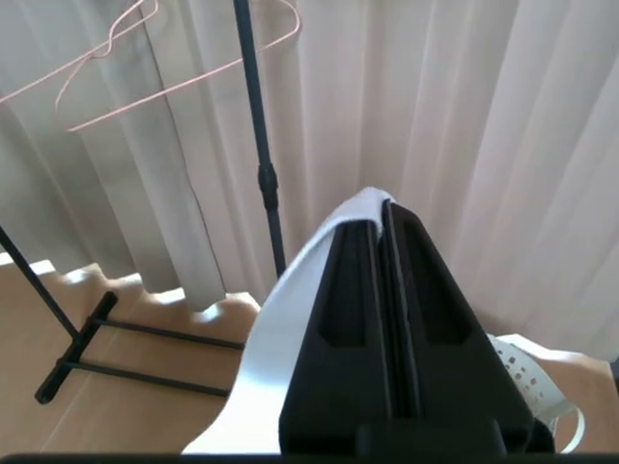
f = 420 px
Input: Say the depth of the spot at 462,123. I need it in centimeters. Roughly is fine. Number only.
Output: 85
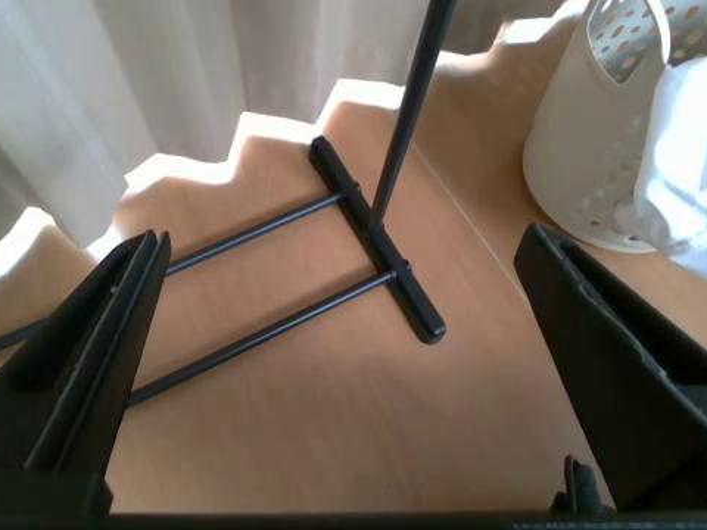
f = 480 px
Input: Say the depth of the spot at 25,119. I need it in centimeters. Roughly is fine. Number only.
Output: 51
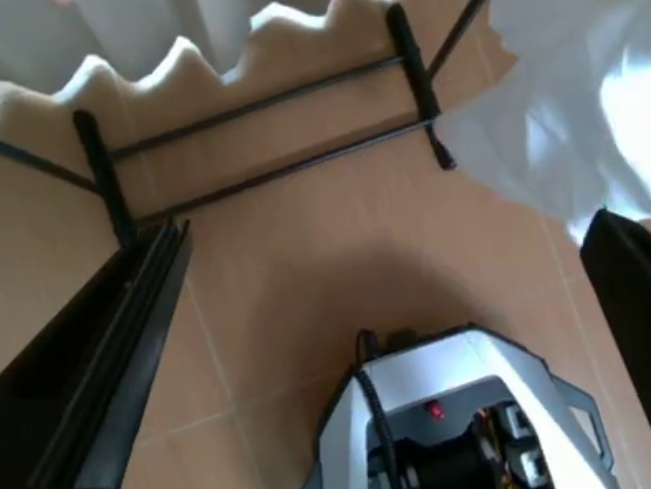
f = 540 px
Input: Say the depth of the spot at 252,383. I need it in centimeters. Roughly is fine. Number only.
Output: 123
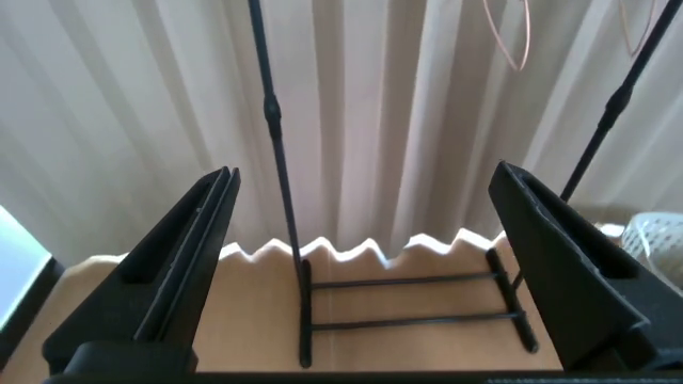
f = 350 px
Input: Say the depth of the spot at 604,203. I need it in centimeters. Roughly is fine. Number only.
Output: 132
